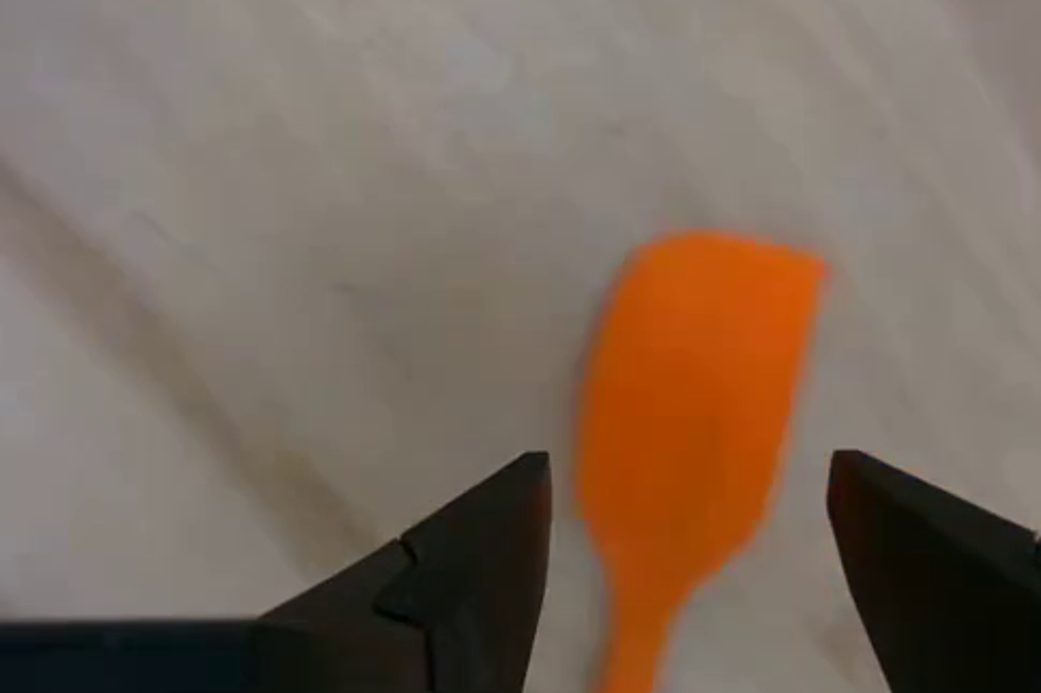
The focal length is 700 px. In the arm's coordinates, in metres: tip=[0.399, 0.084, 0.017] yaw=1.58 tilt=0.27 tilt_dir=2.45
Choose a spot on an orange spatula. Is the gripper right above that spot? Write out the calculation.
Orange spatula: pixel (687, 400)
Going straight down, the gripper lands at: (659, 442)
Gap right in the image ≈ 0.005 m
Gap up in the image ≈ 0.008 m
Image right, in the arm's axes = (cos(yaw), sin(yaw)) = (cos(1.58), sin(1.58)) = (-0.009, 1.000)
Image up, in the arm's axes = (-sin(yaw), cos(yaw)) = (-1.000, -0.009)
Move = gap right × image right + gap up × image up = 0.005 × (-0.009, 1.000) + 0.008 × (-1.000, -0.009) = (-0.008, 0.005) m
New position = tip + move = (0.399, 0.084) + (-0.008, 0.005) = (0.391, 0.089) m
Length of the move = √((-0.008)² + 0.005²) = 0.009 m
Lined up (within 0.02 m)? 0.009 < 0.02, so yes
